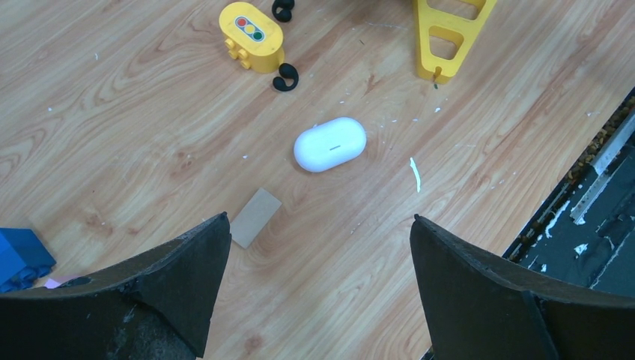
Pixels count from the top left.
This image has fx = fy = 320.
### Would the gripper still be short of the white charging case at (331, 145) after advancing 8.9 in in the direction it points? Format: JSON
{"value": false}

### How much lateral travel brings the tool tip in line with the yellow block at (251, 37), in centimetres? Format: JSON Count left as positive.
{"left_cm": 6.3}

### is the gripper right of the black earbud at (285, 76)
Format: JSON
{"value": true}

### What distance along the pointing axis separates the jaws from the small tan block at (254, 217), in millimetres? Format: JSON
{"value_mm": 72}

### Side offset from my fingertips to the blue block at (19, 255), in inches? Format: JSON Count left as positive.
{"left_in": 9.0}

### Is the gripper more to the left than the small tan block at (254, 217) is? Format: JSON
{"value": false}

